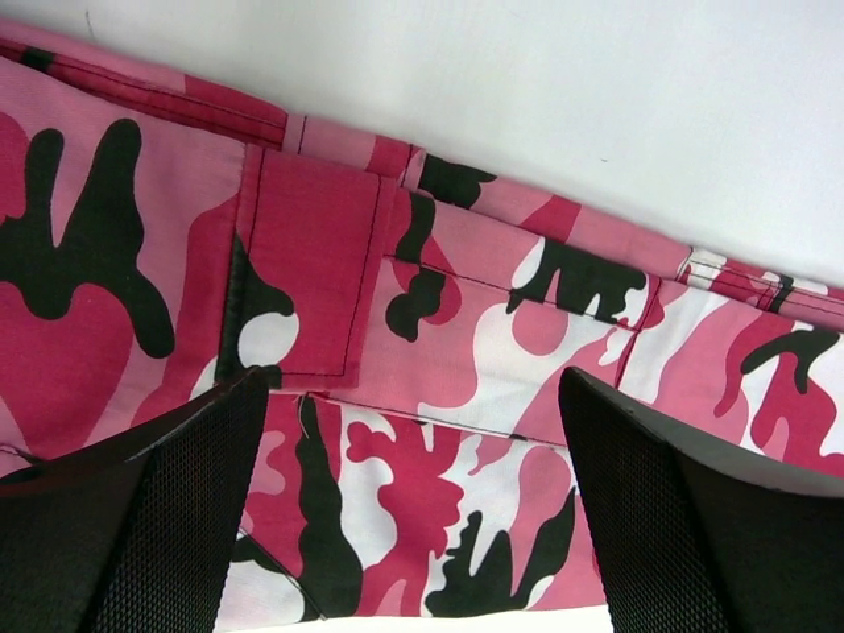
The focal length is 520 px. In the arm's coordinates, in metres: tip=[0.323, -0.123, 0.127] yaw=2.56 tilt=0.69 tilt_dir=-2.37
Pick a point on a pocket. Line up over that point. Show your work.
Pocket: at (317, 264)
Where the gripper would land: (377, 320)
Offset right in the image ≈ -0.026 m
Offset up in the image ≈ 0.026 m
Image right, in the arm's axes = (cos(yaw), sin(yaw)) = (cos(2.56), sin(2.56)) = (-0.836, 0.549)
Image up, in the arm's axes = (-sin(yaw), cos(yaw)) = (-0.549, -0.836)
Move = offset right × image right + offset up × image up = -0.026 × (-0.836, 0.549) + 0.026 × (-0.549, -0.836) = (0.007, -0.036) m
Goal = tip + move = (0.323, -0.123) + (0.007, -0.036) = (0.330, -0.159) m
Distance to move = √(0.007² + (-0.036)²) = 0.037 m
Lined up already (within 0.02 m)? 0.037 ≥ 0.02, so no
